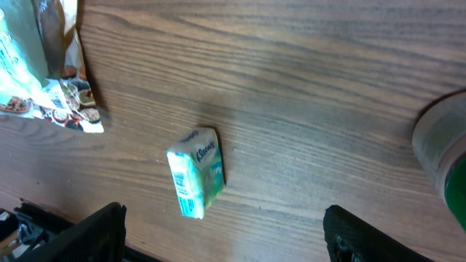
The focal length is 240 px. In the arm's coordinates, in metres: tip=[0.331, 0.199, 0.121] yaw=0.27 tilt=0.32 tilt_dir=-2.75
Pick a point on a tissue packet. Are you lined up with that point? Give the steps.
Tissue packet: at (194, 155)
Going straight down, the gripper lands at: (278, 107)
Gap right in the picture ≈ -0.061 m
Gap up in the picture ≈ -0.036 m
Picture right, in the arm's axes = (cos(yaw), sin(yaw)) = (cos(0.27), sin(0.27)) = (0.964, 0.267)
Picture up, in the arm's axes = (-sin(yaw), cos(yaw)) = (-0.267, 0.964)
Move = gap right · picture right + gap up · picture up = -0.061 · (0.964, 0.267) + (-0.036) · (-0.267, 0.964) = (-0.049, -0.051) m
Target = tip + move = (0.331, 0.199) + (-0.049, -0.051) = (0.282, 0.148) m
Distance to move = √((-0.049)² + (-0.051)²) = 0.071 m
Lined up (within 0.02 m)? 0.071 ≥ 0.02, so no
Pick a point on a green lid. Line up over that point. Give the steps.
Green lid: at (455, 188)
Going straight down, the gripper lands at: (278, 107)
Gap right in the picture ≈ 0.100 m
Gap up in the picture ≈ -0.006 m
Picture right, in the arm's axes = (cos(yaw), sin(yaw)) = (cos(0.27), sin(0.27)) = (0.964, 0.267)
Picture up, in the arm's axes = (-sin(yaw), cos(yaw)) = (-0.267, 0.964)
Move = gap right · picture right + gap up · picture up = 0.100 · (0.964, 0.267) + (-0.006) · (-0.267, 0.964) = (0.098, 0.021) m
Target = tip + move = (0.331, 0.199) + (0.098, 0.021) = (0.429, 0.220) m
Distance to move = √(0.098² + 0.021²) = 0.100 m
Lined up to begin with (within 0.02 m)? 0.100 ≥ 0.02, so no
